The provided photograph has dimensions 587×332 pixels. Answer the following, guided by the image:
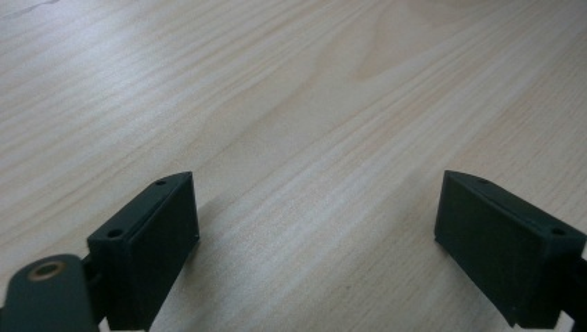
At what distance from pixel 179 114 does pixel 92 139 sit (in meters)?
0.036

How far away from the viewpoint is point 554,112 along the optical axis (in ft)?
0.446

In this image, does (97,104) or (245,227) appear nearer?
(245,227)

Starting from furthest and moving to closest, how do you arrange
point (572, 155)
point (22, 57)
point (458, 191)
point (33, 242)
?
point (22, 57), point (572, 155), point (33, 242), point (458, 191)

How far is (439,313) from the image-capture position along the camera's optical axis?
3.74 inches

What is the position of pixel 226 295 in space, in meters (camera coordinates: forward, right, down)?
(0.096, -0.022, 0.042)

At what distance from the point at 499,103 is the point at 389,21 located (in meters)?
0.071

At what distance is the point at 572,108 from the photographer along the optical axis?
0.137 meters

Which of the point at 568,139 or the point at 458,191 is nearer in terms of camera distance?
the point at 458,191

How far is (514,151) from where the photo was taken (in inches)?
4.94

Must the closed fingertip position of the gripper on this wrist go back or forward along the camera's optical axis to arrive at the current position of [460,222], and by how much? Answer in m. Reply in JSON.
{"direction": "back", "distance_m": 0.032}

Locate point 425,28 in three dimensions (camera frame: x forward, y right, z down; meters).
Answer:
(0.163, 0.072, -0.075)

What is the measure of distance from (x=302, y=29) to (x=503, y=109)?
0.345 feet

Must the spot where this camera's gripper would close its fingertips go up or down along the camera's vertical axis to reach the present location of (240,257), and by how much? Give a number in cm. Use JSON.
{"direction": "down", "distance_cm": 2.4}

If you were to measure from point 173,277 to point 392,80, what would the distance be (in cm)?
12.4

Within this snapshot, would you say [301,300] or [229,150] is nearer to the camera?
[301,300]

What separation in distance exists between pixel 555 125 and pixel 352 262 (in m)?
0.113

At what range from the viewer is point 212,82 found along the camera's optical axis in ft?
0.460

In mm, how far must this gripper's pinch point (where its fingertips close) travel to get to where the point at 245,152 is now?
33

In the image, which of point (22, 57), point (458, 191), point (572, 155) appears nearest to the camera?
point (458, 191)

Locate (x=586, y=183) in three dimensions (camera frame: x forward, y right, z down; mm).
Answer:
(119, 116, 7)

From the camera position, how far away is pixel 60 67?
14.4 centimetres

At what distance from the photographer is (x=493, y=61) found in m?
0.151

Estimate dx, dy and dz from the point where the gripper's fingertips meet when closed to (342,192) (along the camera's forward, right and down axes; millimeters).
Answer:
(1, 9, 3)

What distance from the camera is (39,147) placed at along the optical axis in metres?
0.122

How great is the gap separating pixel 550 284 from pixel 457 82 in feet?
0.355

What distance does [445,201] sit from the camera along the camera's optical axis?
0.285 feet
